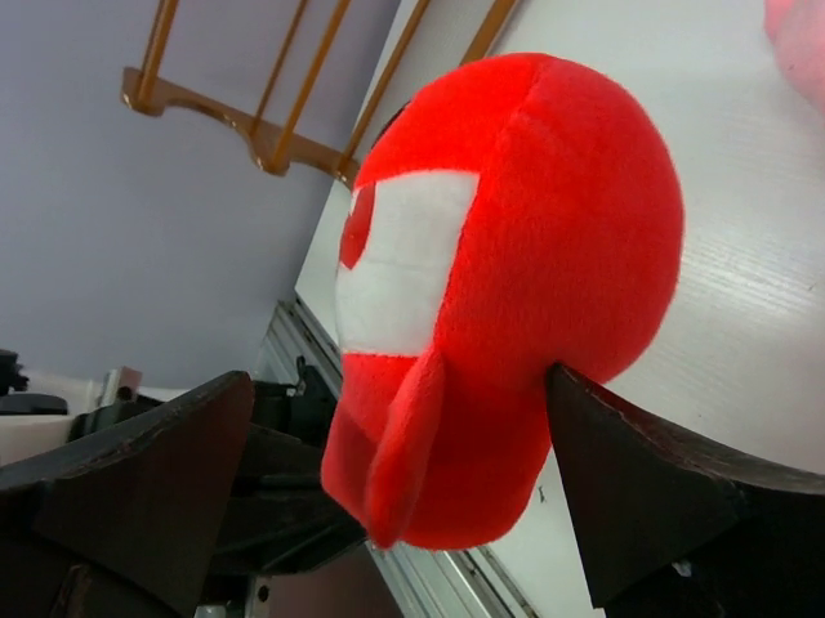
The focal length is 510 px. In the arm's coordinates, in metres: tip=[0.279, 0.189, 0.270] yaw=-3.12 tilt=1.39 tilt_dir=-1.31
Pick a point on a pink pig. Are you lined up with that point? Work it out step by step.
Pink pig: at (794, 22)
Where the gripper would land if it went straight down: (397, 378)
Error right in the image ≈ 0.097 m
Error up in the image ≈ 0.190 m
Image right, in the arm's axes = (cos(yaw), sin(yaw)) = (cos(-3.12), sin(-3.12)) = (-1.000, -0.022)
Image up, in the arm's axes = (-sin(yaw), cos(yaw)) = (0.022, -1.000)
Move = error right × image right + error up × image up = 0.097 × (-1.000, -0.022) + 0.190 × (0.022, -1.000) = (-0.093, -0.192) m
Target = tip + move = (0.279, 0.189) + (-0.093, -0.192) = (0.186, -0.003) m
Distance to move = √((-0.093)² + (-0.192)²) = 0.213 m
Lined up (within 0.02 m)? 0.213 ≥ 0.02, so no
